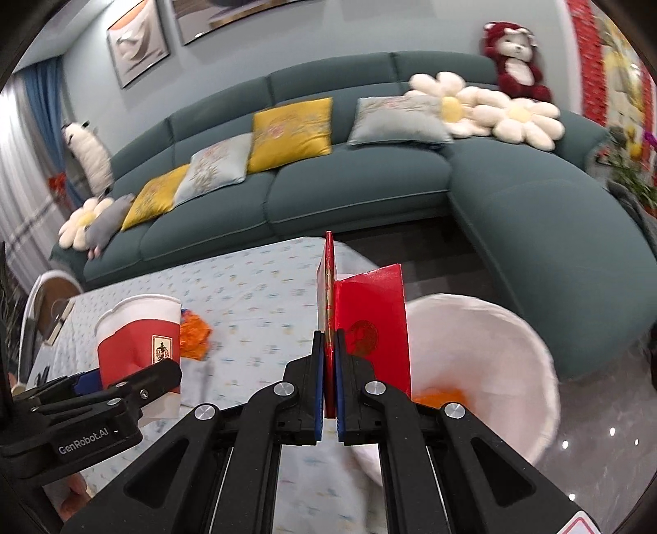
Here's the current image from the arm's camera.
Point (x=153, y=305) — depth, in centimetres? 13.9 cm.
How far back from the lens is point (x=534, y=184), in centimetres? 55.0 cm.
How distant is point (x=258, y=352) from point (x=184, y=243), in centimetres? 82.4 cm.
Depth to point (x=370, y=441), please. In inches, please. 2.6 in.
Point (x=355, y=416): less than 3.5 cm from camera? No.
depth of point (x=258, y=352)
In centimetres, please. 34.3 cm.
